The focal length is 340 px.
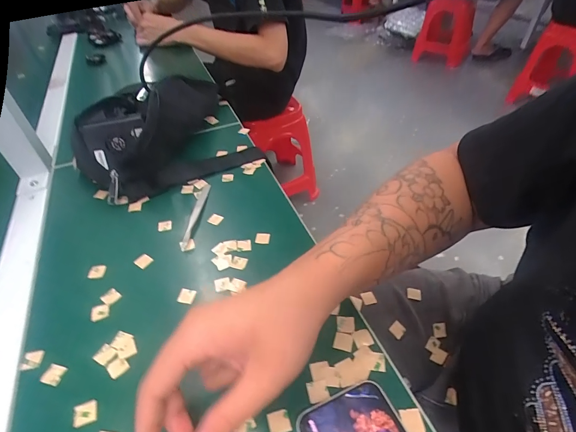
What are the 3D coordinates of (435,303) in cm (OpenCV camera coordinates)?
(17.6, 10.5, 40.9)

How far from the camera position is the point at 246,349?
20.8 cm

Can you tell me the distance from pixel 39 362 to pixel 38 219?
0.214 m

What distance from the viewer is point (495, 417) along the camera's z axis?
345mm

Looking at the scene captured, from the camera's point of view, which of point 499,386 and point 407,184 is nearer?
point 407,184

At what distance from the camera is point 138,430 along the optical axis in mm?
208

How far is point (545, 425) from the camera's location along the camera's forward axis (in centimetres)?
21.9

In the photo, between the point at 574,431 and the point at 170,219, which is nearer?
the point at 574,431

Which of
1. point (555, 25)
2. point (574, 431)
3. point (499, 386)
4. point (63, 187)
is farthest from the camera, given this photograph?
point (555, 25)

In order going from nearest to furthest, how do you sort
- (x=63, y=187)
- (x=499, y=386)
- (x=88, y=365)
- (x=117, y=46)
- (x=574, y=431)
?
(x=574, y=431) < (x=88, y=365) < (x=499, y=386) < (x=63, y=187) < (x=117, y=46)

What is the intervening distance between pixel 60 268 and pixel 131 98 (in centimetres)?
30.8

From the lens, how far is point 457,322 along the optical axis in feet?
1.291

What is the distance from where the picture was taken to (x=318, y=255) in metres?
0.259

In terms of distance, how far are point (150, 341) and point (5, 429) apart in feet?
0.379

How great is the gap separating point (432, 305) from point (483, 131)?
0.206 meters

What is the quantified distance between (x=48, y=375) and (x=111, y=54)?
1.014 metres

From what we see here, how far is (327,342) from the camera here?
300mm

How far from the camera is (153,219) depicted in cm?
43.4

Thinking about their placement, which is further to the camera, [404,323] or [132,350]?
[404,323]

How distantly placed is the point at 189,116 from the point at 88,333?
0.378 metres

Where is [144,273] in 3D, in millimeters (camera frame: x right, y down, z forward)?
(-156, 63, 371)

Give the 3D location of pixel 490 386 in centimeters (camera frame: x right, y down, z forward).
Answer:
(21.4, 18.0, 36.0)

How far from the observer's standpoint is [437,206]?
1.038ft
